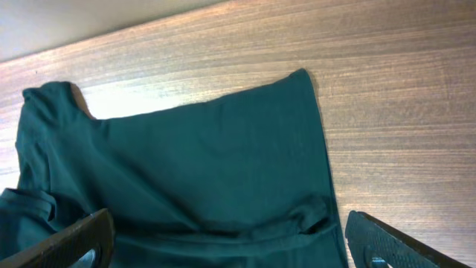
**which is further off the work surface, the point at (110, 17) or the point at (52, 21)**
The point at (52, 21)

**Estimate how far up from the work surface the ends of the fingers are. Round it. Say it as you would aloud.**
Twenty-three centimetres

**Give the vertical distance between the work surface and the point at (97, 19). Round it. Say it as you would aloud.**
Three centimetres

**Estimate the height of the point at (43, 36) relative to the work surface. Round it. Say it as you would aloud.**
Three centimetres

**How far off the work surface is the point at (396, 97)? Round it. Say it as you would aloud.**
Zero centimetres

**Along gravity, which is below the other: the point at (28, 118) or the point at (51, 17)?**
The point at (28, 118)

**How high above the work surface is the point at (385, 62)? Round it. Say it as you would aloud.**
Zero centimetres

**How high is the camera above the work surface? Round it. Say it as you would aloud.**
Thirty-three centimetres

